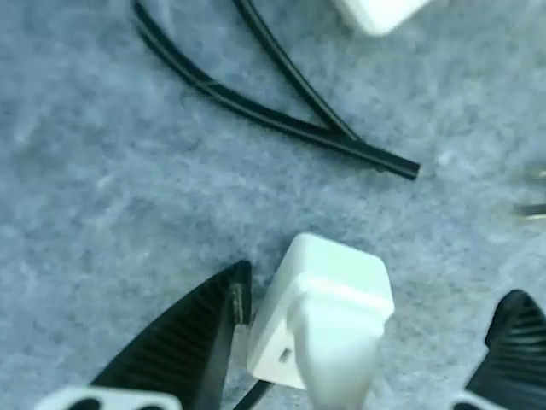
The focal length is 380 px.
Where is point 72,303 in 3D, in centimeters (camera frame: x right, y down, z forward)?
(-6.7, 3.1, 12.2)

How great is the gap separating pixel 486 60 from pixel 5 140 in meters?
0.12

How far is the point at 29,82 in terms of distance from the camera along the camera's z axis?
89mm

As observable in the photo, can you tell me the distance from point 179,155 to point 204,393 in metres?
0.06

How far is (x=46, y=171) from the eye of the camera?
3.93 inches

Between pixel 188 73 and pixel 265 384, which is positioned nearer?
pixel 188 73

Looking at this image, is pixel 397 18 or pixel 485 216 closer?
pixel 397 18

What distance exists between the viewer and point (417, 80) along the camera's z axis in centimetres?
9.0

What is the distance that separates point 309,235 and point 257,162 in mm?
24

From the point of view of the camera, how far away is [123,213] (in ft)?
0.35

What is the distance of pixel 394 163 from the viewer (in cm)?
9.0

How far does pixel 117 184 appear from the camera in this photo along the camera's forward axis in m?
0.10

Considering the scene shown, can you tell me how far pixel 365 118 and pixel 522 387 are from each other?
6.5 centimetres

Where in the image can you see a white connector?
[329, 307]

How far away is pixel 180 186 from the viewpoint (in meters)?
0.10

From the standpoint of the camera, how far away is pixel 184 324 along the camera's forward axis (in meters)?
0.09

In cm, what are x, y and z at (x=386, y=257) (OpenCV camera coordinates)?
(3.1, 1.5, 11.4)

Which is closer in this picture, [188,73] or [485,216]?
[188,73]
